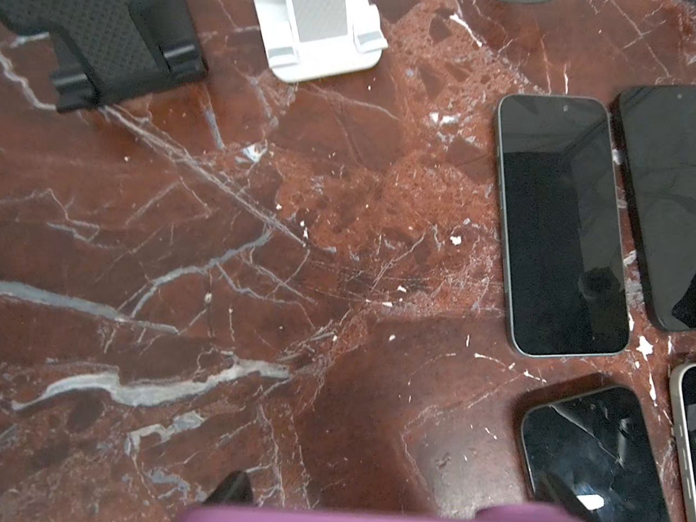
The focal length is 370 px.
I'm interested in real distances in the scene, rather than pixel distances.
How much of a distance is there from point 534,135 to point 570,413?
0.493 ft

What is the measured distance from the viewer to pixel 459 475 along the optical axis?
7.16 inches

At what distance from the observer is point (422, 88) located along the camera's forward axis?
23.0 cm

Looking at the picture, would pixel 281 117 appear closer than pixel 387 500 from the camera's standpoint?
No

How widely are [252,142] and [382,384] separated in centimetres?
14.5

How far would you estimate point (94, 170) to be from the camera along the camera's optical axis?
219 millimetres

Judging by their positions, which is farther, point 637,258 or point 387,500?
point 637,258

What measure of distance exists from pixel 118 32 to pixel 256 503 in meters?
0.22

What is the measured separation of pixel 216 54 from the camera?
0.23 meters

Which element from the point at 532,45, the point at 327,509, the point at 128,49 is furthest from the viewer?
the point at 532,45

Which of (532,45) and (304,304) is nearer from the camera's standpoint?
(304,304)

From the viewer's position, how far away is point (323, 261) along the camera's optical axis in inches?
8.15

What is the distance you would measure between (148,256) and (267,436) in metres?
0.11

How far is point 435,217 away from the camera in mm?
213

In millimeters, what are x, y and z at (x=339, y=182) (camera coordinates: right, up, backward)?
(-3, 41, -217)

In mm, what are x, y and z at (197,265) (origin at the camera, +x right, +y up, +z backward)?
(-77, -3, -207)

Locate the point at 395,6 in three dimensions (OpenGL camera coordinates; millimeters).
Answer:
(32, 150, -242)

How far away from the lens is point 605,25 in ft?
0.79

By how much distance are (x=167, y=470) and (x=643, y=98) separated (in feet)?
1.11

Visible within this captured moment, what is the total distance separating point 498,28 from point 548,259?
148mm

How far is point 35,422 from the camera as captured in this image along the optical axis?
19.2 centimetres

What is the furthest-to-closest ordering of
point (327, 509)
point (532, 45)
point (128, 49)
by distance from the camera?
point (532, 45), point (128, 49), point (327, 509)

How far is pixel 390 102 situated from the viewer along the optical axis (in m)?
0.23
